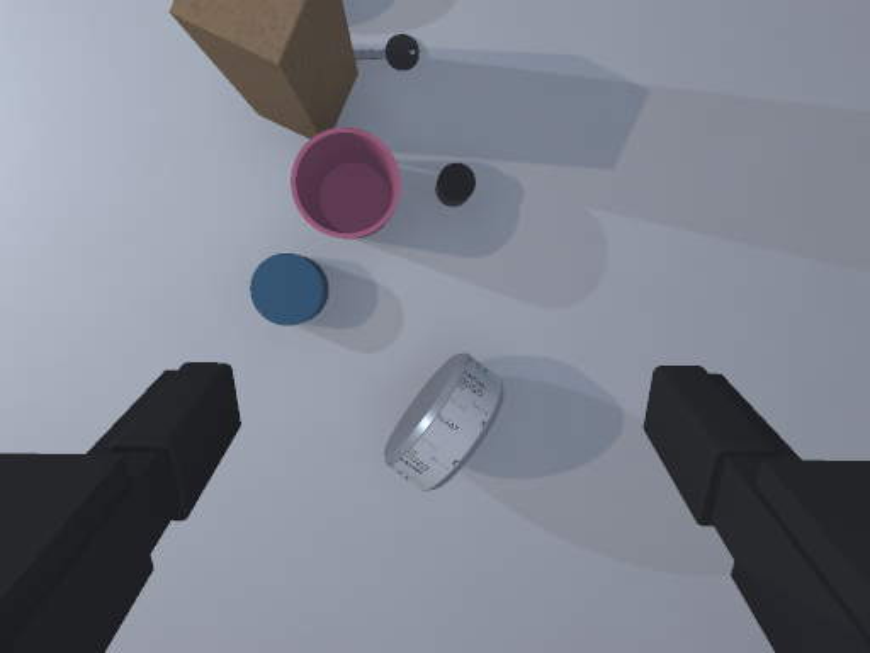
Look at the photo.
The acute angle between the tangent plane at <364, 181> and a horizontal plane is 0 deg.
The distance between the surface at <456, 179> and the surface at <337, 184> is 8.1 cm.
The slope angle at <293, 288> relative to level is 0 deg.
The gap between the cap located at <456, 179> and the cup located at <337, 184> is 2.6 cm.
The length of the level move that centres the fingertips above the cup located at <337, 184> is 8.9 cm.
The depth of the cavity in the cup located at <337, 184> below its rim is 5.8 cm.
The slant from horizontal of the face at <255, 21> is 0 deg.
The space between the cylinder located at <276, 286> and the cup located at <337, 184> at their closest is 2.2 cm.
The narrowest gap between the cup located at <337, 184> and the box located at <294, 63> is 0.8 cm.
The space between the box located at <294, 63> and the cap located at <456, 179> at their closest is 7.7 cm.
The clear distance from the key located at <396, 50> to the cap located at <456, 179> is 7.2 cm.
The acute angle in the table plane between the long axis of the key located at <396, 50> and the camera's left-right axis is 5 deg.
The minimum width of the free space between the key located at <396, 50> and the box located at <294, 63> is 0.4 cm.
